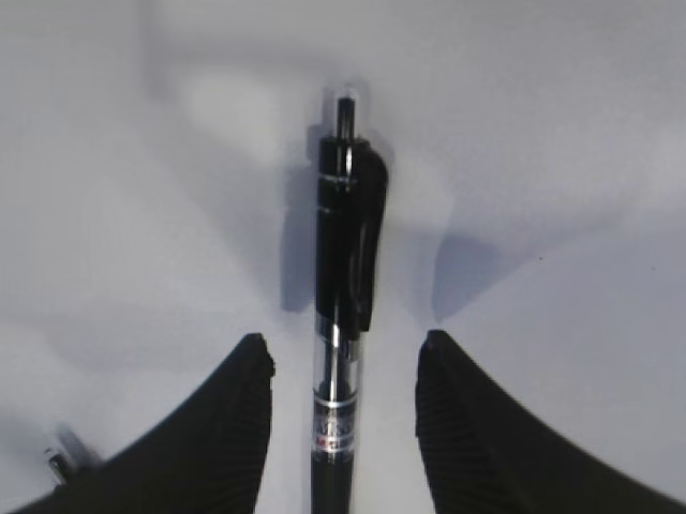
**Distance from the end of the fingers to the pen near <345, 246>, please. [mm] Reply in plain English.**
The pen near <345, 246> sits 23 mm from the gripper's fingertips.

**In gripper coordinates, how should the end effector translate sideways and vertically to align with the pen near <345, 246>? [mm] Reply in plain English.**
The sideways and vertical offset from the gripper's axis to the pen near <345, 246> is 2 mm right and 21 mm up.

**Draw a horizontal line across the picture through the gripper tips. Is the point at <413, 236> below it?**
No.

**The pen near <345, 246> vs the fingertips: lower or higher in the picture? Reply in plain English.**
In the picture, the pen near <345, 246> appears higher than the fingertips.

